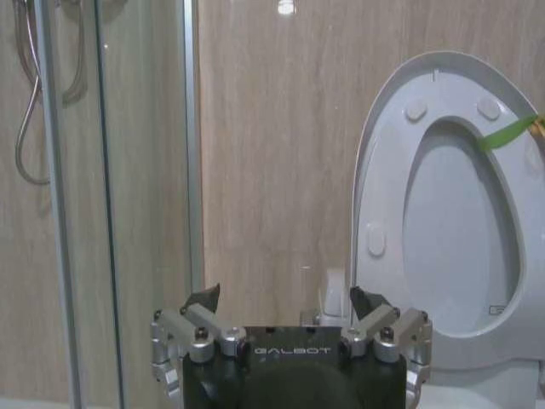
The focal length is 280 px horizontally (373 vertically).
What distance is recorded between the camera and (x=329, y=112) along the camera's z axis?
836 millimetres

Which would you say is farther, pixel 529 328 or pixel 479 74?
pixel 479 74

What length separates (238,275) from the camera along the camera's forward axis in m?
0.897

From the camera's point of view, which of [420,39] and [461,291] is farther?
[420,39]

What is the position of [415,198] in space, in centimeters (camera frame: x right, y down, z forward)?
(29.2, -1.5, 56.3)

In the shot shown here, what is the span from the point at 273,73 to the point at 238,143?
0.196m

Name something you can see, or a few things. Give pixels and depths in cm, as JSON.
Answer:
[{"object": "raised lid", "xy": [461, 221], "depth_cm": 55.2}]

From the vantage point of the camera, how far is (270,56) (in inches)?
33.36

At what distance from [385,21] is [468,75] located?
34.6cm

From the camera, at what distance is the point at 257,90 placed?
84.9 centimetres

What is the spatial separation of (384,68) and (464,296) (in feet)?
1.769

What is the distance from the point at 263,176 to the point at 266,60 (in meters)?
0.270

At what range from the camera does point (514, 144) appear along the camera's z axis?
1.675 feet

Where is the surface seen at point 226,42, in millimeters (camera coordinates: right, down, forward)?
(-146, -385, 850)

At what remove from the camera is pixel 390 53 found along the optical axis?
0.835m

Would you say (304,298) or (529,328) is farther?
(304,298)

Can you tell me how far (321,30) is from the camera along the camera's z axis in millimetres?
834

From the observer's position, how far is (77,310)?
1.497 feet
